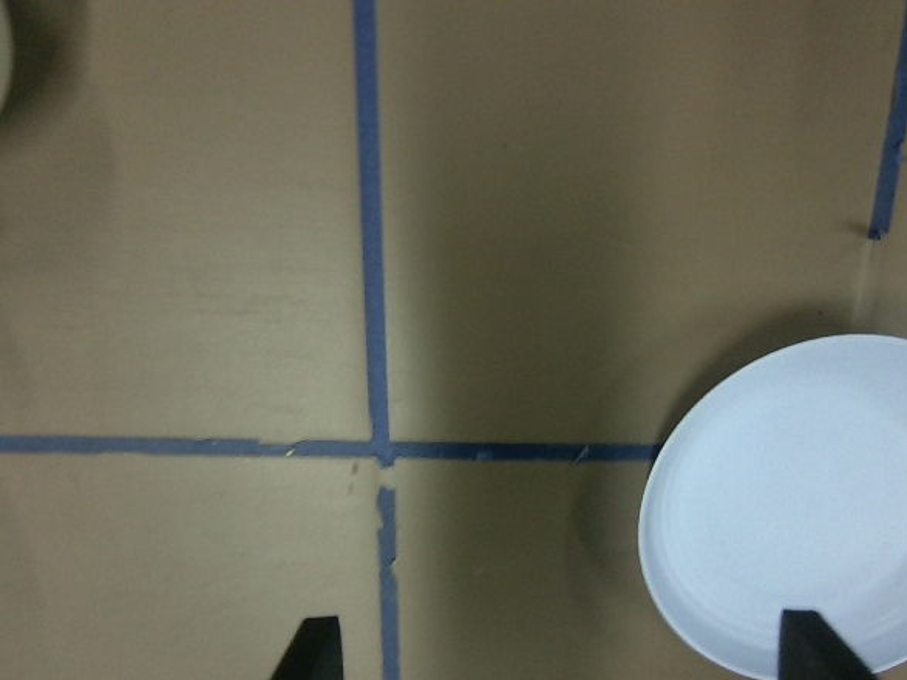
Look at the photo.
Along the direction of approach, how far does the plate at (822, 486) lie ahead of the tips (centimetres)? Round it. Format: JSON
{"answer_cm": 25}
quick check: the plate at (822, 486) left or right of the tool tip
Format: JSON
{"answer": "right"}
